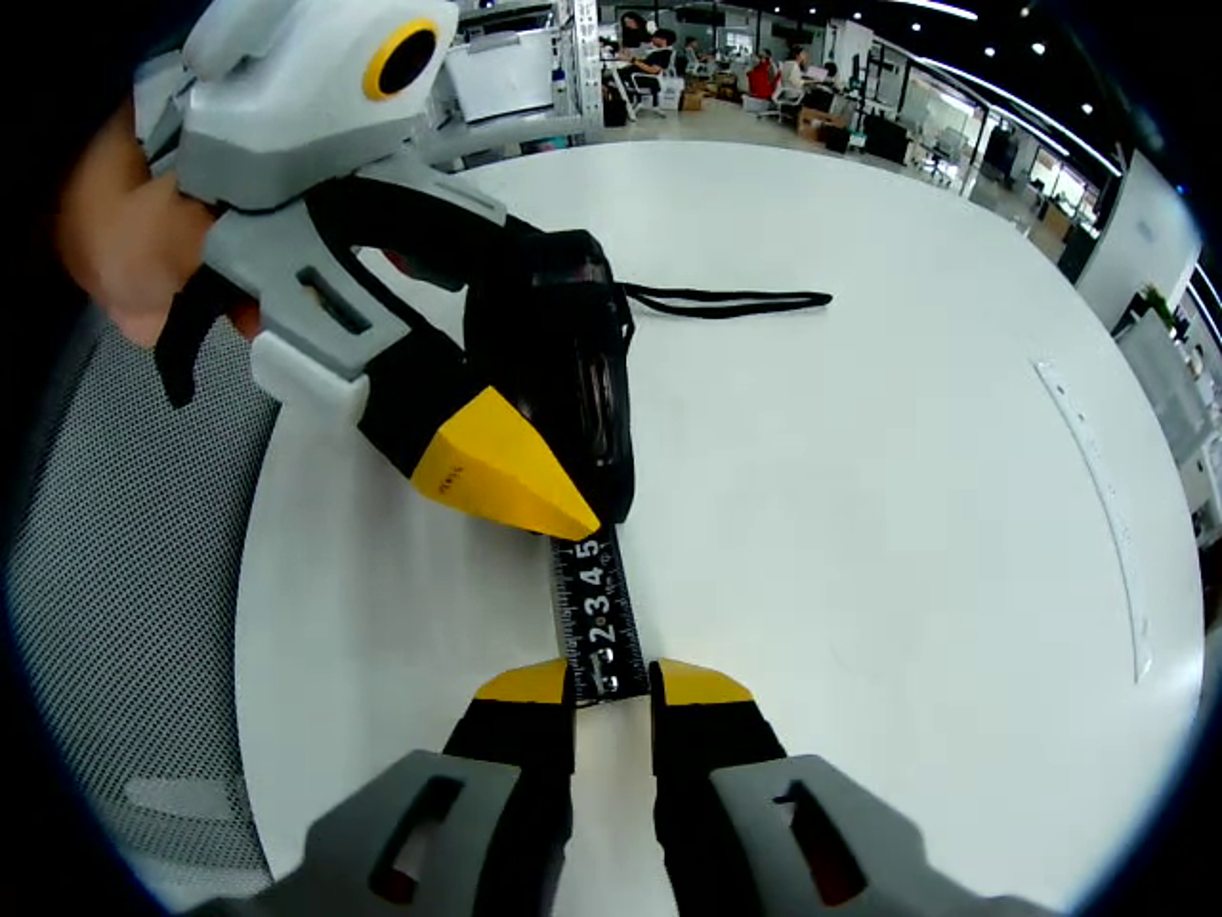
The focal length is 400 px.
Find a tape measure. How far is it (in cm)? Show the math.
Position in the image: (596, 625)
Endpoints: (557, 625), (630, 609)
Size in the image = sqrt((630 - 557)**2 + (625 - 609)**2) = 75 px
Real size ~ 2.3 cm
Depth = focal length * real size / size in the image = 400 * 2.3 / 75 = 12.3 cm
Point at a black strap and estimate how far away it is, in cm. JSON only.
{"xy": [753, 300], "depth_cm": 20.8}
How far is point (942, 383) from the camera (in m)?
0.179
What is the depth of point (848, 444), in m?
0.161
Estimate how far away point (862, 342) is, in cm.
19.3
